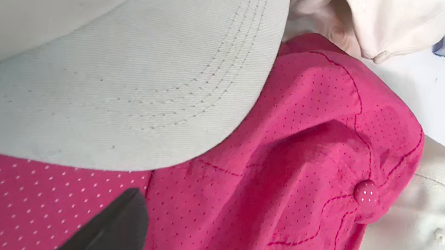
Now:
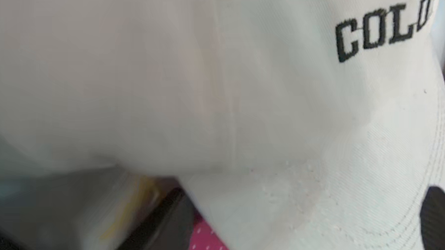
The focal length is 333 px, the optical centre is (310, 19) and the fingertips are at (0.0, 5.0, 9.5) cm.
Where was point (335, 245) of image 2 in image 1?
[120, 111]
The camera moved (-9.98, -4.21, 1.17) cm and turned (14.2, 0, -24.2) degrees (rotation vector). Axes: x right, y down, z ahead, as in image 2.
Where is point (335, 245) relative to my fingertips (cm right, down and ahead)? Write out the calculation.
Same point in image 1: (120, 111)
Lens distortion: small
With the camera's turn undone = (120, 111) rotated by (-14.2, 0, 24.2) degrees = (66, 108)
Shift in x = 66 − 335 = -269 px
Pixels from centre = 66 − 310 = -244 px
Depth = (focal length × move right − pixels from centre × move ahead) / shift = (333 × (-9.98) − (-244) × 1.17) / (-269) = (-3323.34 − (-285.48)) / (-269) = -3037.86 / (-269) = 11.3 cm
Right of the camera ≈ 0.9 cm
Down from the camera ≈ 7.2 cm
Offset = (right, down, depth) − fingertips = (0.9, 7.2, 11.3) − (0.0, 5.0, 9.5) = (0.9, 2.2, 1.8) cm
Is that point where the fingertips would close? no
